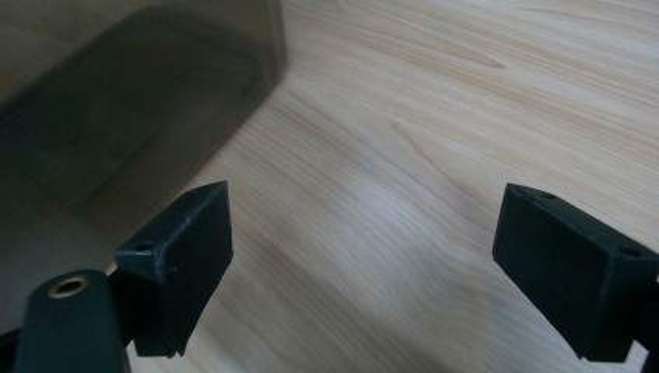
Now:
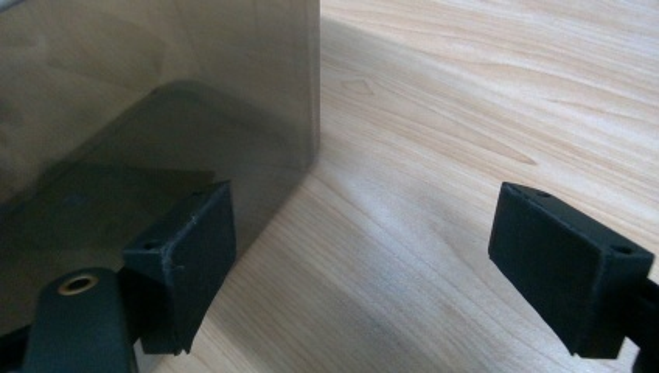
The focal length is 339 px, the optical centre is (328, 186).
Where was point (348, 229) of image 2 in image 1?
[311, 132]
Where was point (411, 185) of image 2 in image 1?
[376, 91]
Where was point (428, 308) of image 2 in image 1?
[386, 198]
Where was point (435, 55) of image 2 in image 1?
out of view
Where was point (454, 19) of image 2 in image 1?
out of view
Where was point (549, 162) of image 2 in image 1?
[517, 65]
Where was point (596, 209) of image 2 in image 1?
[561, 105]
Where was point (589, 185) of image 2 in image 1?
[557, 84]
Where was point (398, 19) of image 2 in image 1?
out of view
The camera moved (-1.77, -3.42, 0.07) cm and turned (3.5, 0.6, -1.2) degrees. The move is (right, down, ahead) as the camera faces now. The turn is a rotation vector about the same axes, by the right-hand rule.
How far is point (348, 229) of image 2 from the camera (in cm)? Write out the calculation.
Match in image 1: (311, 132)
Lens distortion: small
Without the rotation = (311, 132) rotated by (-3.5, -0.6, 1.2) degrees = (308, 153)
Disparity in y = 153 - 229 = -76 px
Pixels from centre = 153 - 186 = -33 px
Depth = (focal length * move down - pixels from centre * move ahead) / disparity = (339 * (-3.42) - (-33) * 0.07) / (-76) = (-1159.38 - (-2.31)) / (-76) = -1157.07 / (-76) = 15.2 cm
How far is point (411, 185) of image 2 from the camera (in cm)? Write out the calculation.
Match in image 1: (376, 91)
Lens distortion: small
Without the rotation = (376, 91) rotated by (-3.5, -0.6, 1.2) degrees = (373, 114)
Disparity in y = 114 - 185 = -71 px
Pixels from centre = 114 - 186 = -72 px
Depth = (focal length * move down - pixels from centre * move ahead) / disparity = (339 * (-3.42) - (-72) * 0.07) / (-71) = (-1159.38 - (-5.04)) / (-71) = -1154.34 / (-71) = 16.3 cm
